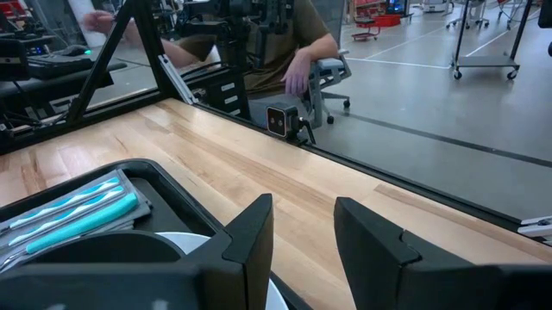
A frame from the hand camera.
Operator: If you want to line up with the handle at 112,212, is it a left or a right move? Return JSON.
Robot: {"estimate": "left"}
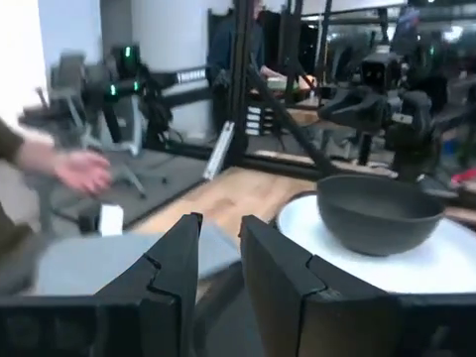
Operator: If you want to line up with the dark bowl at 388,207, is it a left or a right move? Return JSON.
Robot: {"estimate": "right"}
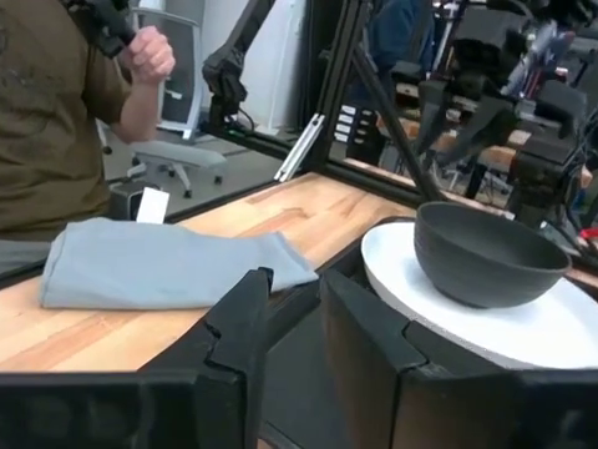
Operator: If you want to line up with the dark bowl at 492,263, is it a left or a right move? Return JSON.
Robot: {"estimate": "right"}
